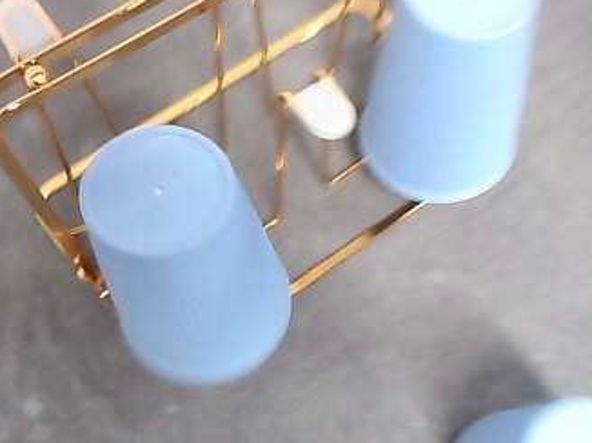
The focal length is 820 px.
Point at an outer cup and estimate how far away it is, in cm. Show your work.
Position in the image: (191, 267)
Edge pixels: (111, 289), (256, 217)
Apparent size = √((256 − 111)² + (289 − 217)²) = 162 px
True size ≈ 6.3 cm
Distance = focal length × true size ÷ apparent size = 820 × 6.3 ÷ 162 = 31.9 cm
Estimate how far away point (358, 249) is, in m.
0.470
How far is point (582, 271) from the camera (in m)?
0.482
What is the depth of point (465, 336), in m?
0.462
